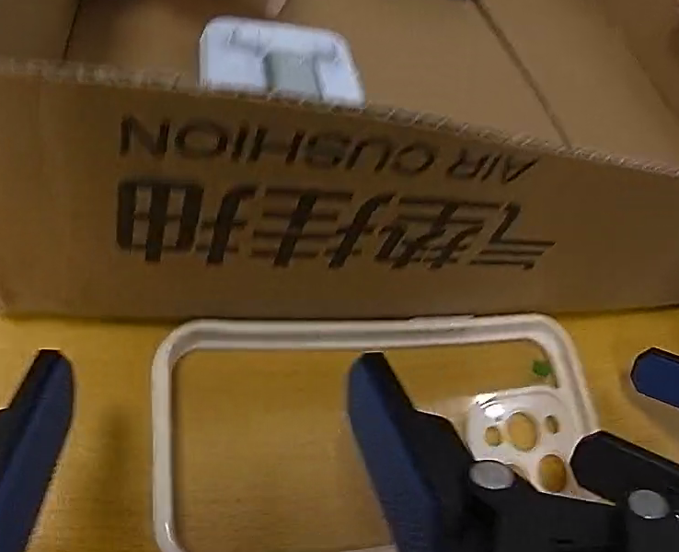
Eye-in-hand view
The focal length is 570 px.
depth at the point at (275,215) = 0.128 m
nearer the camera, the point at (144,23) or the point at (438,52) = the point at (144,23)
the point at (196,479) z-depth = 0.144 m
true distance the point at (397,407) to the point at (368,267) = 0.063 m
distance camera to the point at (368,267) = 0.157 m
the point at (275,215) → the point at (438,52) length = 0.211 m
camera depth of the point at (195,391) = 0.158 m
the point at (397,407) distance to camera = 0.099 m
